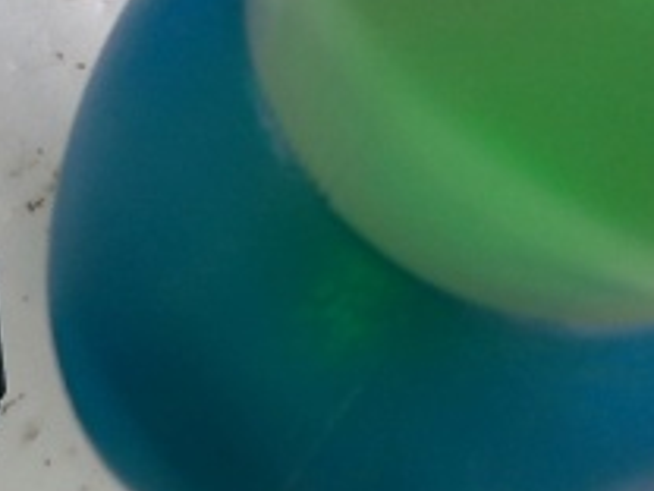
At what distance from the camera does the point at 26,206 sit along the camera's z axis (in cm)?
19.9

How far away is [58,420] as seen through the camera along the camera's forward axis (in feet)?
0.617

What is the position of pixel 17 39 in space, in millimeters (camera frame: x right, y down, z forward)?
(-101, -68, 210)

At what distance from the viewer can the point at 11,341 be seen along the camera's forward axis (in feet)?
0.623

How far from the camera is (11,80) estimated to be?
0.207m

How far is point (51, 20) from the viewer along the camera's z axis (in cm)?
21.4

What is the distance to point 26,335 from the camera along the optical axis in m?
0.191

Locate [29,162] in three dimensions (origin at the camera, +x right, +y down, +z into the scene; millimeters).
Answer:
(-93, -26, 202)

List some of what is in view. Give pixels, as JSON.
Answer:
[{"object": "bottle", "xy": [284, 338]}]

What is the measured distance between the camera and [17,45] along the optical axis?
0.688ft

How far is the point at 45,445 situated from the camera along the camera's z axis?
0.186m
